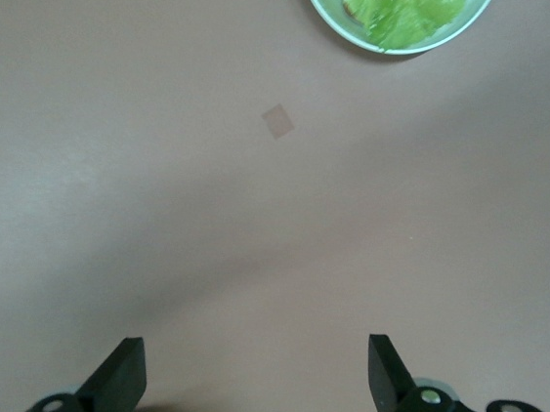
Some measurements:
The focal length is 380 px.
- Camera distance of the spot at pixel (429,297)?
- 45.2cm
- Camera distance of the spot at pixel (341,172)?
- 41.0cm
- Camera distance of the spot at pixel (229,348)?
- 45.8cm
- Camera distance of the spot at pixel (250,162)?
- 40.3cm
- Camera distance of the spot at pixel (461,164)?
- 41.3cm
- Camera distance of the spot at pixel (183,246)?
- 42.3cm
